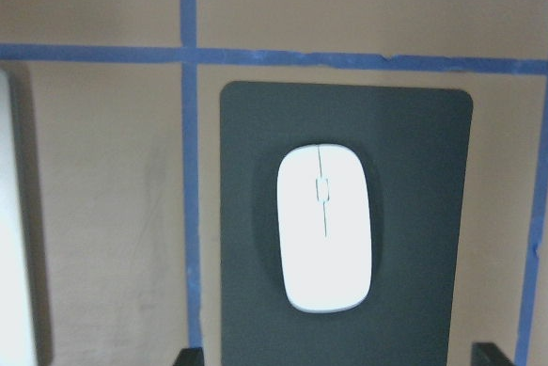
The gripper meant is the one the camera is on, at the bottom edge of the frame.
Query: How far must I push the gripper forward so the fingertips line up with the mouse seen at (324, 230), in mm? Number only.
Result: 116
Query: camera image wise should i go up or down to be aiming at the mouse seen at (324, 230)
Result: up
